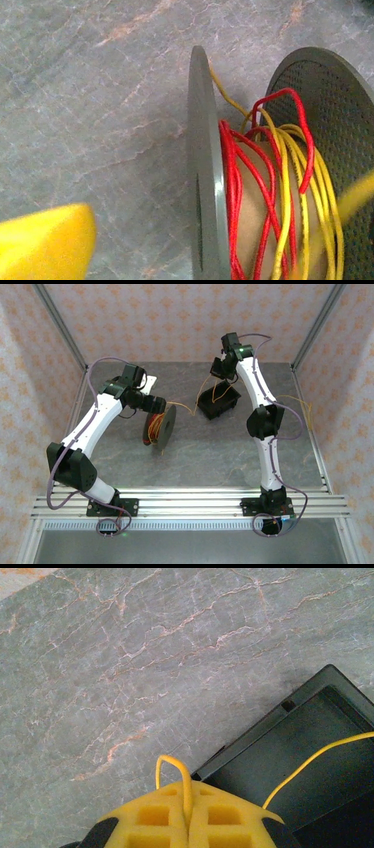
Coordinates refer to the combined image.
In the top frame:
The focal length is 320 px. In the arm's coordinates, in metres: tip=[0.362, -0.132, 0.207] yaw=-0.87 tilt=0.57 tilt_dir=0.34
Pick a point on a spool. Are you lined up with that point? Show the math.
Spool: at (340, 119)
Spot straight below the gripper: (225, 214)
Error right in the picture ≈ 0.062 m
Error up in the picture ≈ 0.032 m
Picture right, in the arm's axes = (cos(yaw), sin(yaw)) = (cos(-0.87), sin(-0.87)) = (0.645, -0.764)
Picture up, in the arm's axes = (-sin(yaw), cos(yaw)) = (0.764, 0.645)
Move = error right × picture right + error up × picture up = 0.062 × (0.645, -0.764) + 0.032 × (0.764, 0.645) = (0.064, -0.027) m
Goal = tip + move = (0.362, -0.132) + (0.064, -0.027) = (0.426, -0.159) m
Distance to move = √(0.064² + (-0.027)²) = 0.069 m
Lined up (within 0.02 m)? 0.069 ≥ 0.02, so no
